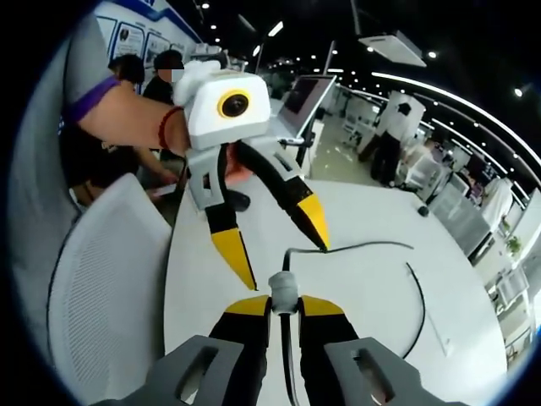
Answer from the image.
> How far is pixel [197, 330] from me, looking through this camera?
About 8.4in.
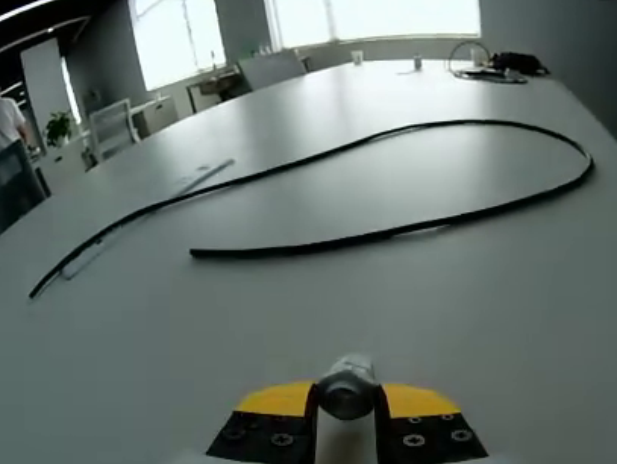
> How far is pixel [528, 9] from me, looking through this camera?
About 51.7in.
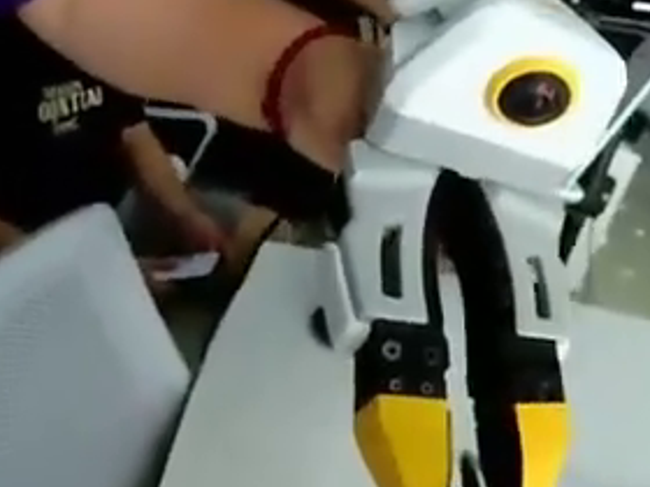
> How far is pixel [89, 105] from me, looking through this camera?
About 33.8in.
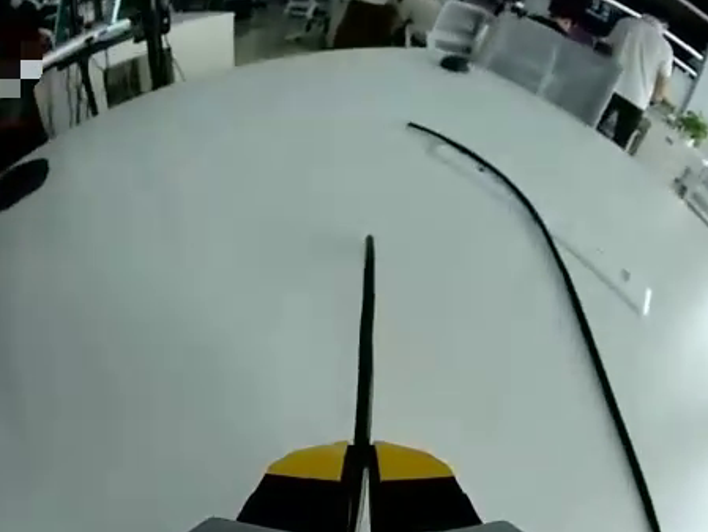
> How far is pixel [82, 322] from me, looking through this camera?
About 6.7in.
